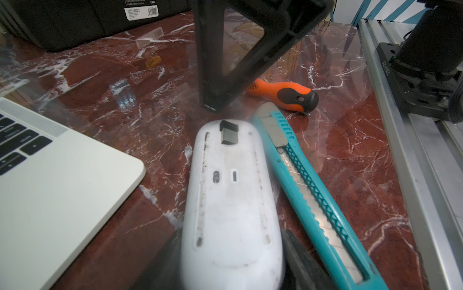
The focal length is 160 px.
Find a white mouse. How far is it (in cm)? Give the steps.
Position in the image: (230, 213)
Endpoints: (186, 204), (275, 204)
Size in pixels = 275 - 186 = 89 px
True size ≈ 5.1 cm
Distance from the camera = focal length * true size / size in pixels = 160 * 5.1 / 89 = 9.2 cm
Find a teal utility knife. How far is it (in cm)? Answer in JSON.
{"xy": [312, 200], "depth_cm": 11.1}
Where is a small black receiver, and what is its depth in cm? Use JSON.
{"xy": [229, 133], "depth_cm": 12.2}
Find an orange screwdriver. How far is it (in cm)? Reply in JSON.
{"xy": [287, 94], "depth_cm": 17.2}
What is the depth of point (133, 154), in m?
0.143
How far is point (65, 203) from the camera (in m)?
0.105
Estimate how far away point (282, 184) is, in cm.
11.8
